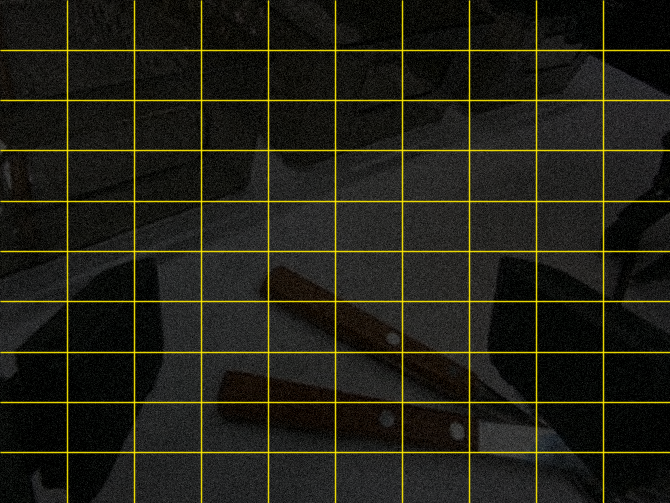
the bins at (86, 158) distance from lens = 20.7 cm
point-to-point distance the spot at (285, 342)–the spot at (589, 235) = 22.0 cm
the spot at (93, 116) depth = 15.5 cm
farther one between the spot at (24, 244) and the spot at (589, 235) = the spot at (589, 235)
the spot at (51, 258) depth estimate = 18.5 cm
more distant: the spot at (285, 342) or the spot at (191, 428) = the spot at (285, 342)
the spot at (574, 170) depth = 35.9 cm
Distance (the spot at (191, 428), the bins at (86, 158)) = 13.6 cm
